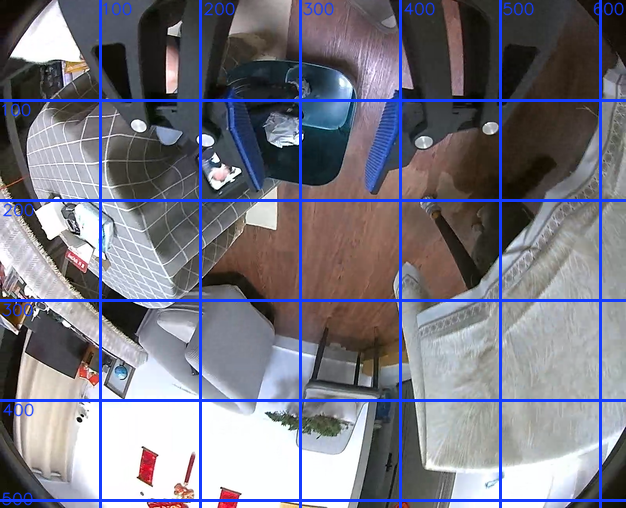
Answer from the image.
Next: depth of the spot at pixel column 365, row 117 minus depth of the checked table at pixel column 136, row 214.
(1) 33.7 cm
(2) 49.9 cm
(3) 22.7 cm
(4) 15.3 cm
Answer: 1
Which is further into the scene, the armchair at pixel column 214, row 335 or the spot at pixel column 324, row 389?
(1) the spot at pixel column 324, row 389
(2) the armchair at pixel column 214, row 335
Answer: 1
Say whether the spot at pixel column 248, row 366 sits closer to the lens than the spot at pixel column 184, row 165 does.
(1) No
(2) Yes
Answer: 1
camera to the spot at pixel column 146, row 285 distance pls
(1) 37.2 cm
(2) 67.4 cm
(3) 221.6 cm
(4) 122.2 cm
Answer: 1
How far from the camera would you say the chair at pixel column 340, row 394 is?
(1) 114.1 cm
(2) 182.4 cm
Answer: 1
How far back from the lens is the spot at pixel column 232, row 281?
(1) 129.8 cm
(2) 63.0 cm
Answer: 1
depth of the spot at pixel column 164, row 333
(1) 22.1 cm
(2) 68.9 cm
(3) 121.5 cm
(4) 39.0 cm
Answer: 3
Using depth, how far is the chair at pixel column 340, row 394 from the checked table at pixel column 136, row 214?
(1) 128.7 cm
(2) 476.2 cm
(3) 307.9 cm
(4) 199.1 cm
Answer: 1
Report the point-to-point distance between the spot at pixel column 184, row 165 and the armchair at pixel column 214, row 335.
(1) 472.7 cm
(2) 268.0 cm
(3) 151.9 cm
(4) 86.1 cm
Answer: 4
